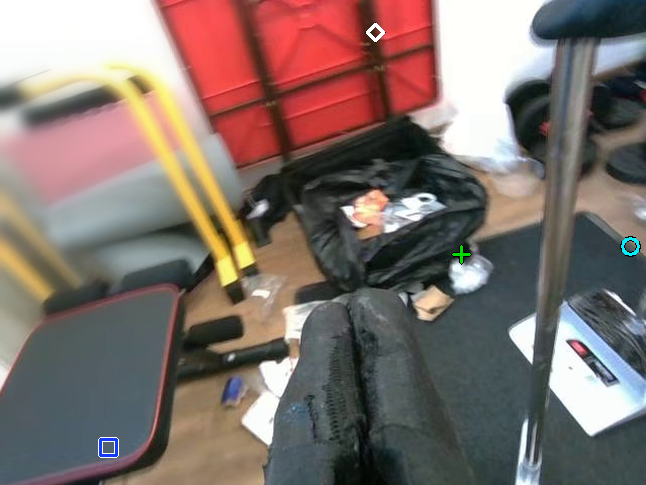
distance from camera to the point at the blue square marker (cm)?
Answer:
About 50.2 centimeters.
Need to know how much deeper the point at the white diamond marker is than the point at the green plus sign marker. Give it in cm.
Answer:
About 18.1 centimeters.
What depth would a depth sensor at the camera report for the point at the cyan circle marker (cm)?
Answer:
About 106.7 centimeters.
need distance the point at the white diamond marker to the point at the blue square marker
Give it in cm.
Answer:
About 127.2 centimeters.
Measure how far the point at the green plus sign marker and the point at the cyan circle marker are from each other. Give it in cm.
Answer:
About 44.1 centimeters.
